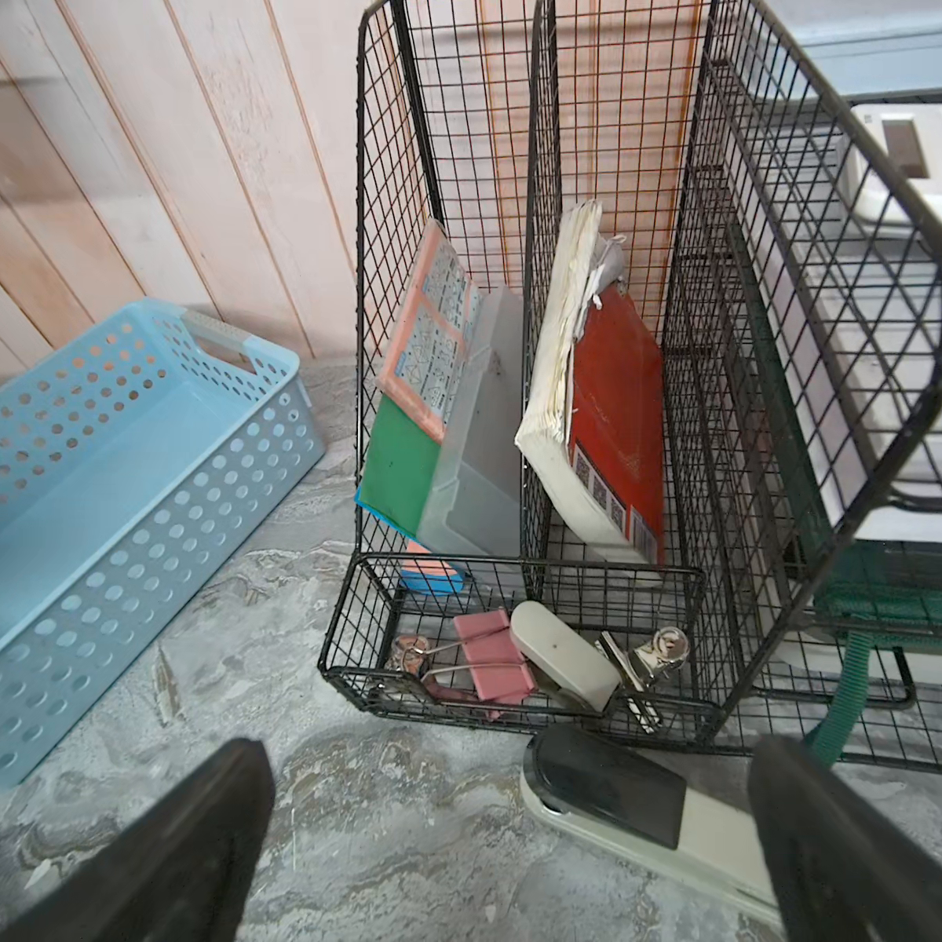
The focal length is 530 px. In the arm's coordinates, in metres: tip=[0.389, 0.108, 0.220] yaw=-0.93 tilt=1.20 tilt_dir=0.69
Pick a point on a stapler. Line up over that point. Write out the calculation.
Stapler: pixel (615, 797)
Going straight down, the gripper lands at: (574, 898)
Offset right in the image ~ 0.021 m
Offset up in the image ~ 0.025 m
Image right, in the arm's axes = (cos(yaw), sin(yaw)) = (cos(-0.93), sin(-0.93)) = (0.598, -0.802)
Image up, in the arm's axes = (-sin(yaw), cos(yaw)) = (0.802, 0.598)
Move = offset right * image right + offset up * image up = 0.021 * (0.598, -0.802) + 0.025 * (0.802, 0.598) = (0.033, -0.002) m
New position = tip + move = (0.389, 0.108) + (0.033, -0.002) = (0.422, 0.106) m
Length of the move = sqrt(0.033**2 + (-0.002)**2) = 0.033 m
Lined up before the move (within 0.02 m)? 0.033 >= 0.02, so no
